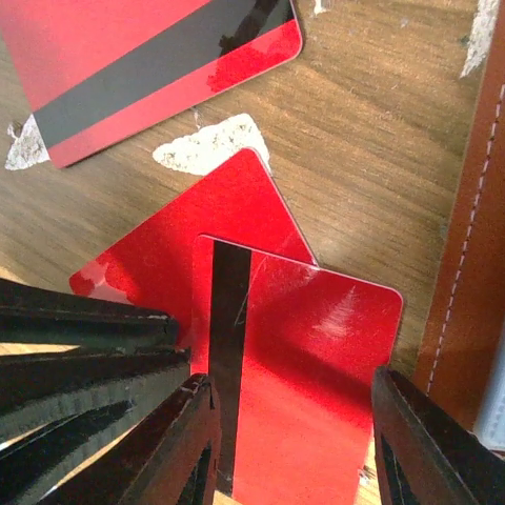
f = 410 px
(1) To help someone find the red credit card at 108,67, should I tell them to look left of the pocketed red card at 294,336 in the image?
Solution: yes
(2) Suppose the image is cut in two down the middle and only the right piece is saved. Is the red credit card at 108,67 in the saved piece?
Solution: no
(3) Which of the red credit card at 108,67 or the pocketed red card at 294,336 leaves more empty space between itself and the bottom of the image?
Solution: the red credit card
